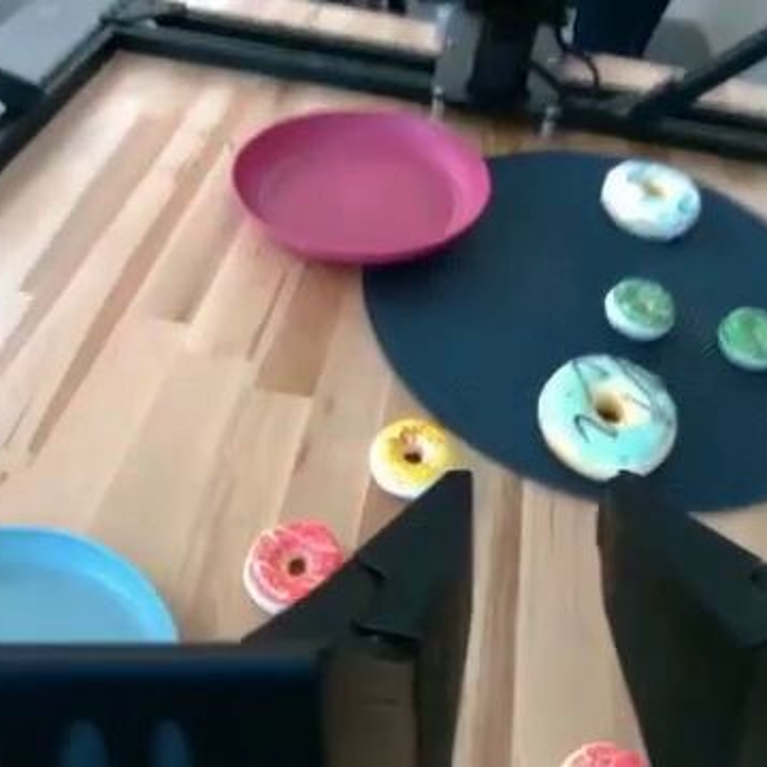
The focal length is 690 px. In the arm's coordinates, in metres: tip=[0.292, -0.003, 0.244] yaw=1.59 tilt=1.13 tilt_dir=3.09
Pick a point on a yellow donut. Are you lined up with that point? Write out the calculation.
Yellow donut: pixel (410, 448)
Where the gripper would land if lowered straight down: below the picture
Error right in the picture ~ -0.023 m
Error up in the picture ~ 0.190 m
Picture right, in the arm's axes = (cos(yaw), sin(yaw)) = (cos(1.59), sin(1.59)) = (-0.019, 1.000)
Picture up, in the arm's axes = (-sin(yaw), cos(yaw)) = (-1.000, -0.019)
Move = error right * picture right + error up * picture up = -0.023 * (-0.019, 1.000) + 0.190 * (-1.000, -0.019) = (-0.190, -0.027) m
Target = tip + move = (0.292, -0.003) + (-0.190, -0.027) = (0.102, -0.030) m
Length of the move = sqrt((-0.190)**2 + (-0.027)**2) = 0.192 m
Lined up (within 0.02 m)? 0.192 >= 0.02, so no
